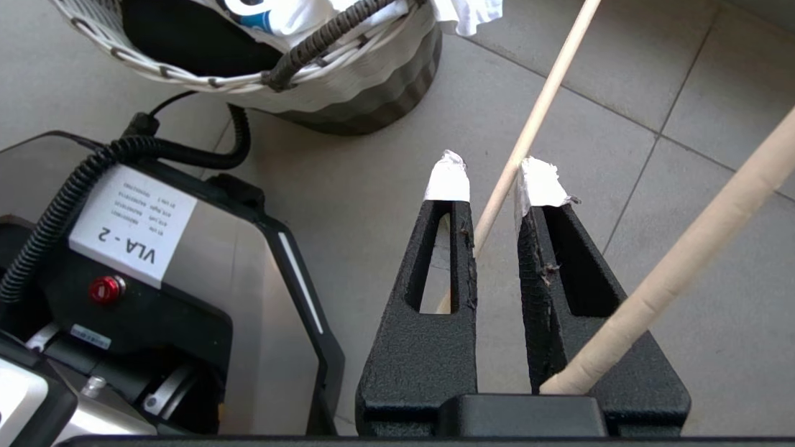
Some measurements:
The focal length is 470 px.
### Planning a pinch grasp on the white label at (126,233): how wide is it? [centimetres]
10.0 cm.

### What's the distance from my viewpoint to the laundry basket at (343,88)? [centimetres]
42.6 cm.

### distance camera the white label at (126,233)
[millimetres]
458 mm.

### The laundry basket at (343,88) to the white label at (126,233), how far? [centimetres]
26.2 cm.

